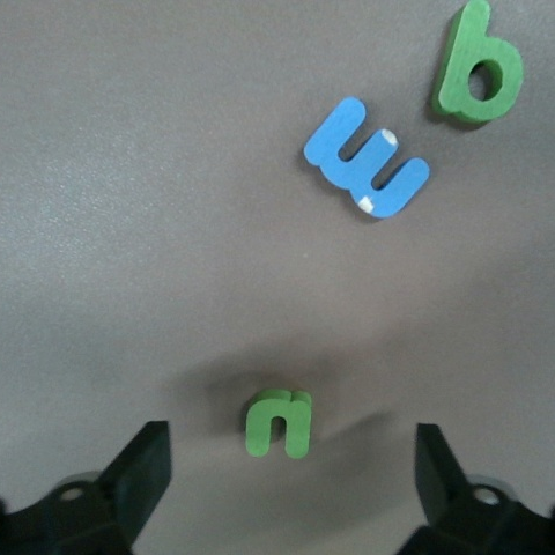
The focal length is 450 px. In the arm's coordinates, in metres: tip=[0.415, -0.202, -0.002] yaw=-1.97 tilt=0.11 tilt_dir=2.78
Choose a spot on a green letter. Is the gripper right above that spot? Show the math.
Green letter: pixel (470, 49)
Spot straight below the gripper: (292, 451)
Gap right in the image ≈ 0.056 m
Gap up in the image ≈ 0.134 m
Image right, in the arm's axes = (cos(yaw), sin(yaw)) = (cos(-1.97), sin(-1.97)) = (-0.389, -0.921)
Image up, in the arm's axes = (-sin(yaw), cos(yaw)) = (0.921, -0.389)
Move = gap right × image right + gap up × image up = 0.056 × (-0.389, -0.921) + 0.134 × (0.921, -0.389) = (0.102, -0.104) m
New position = tip + move = (0.415, -0.202) + (0.102, -0.104) = (0.517, -0.306) m
Length of the move = √(0.102² + (-0.104)²) = 0.146 m
Lined up (within 0.02 m)? 0.146 ≥ 0.02, so no
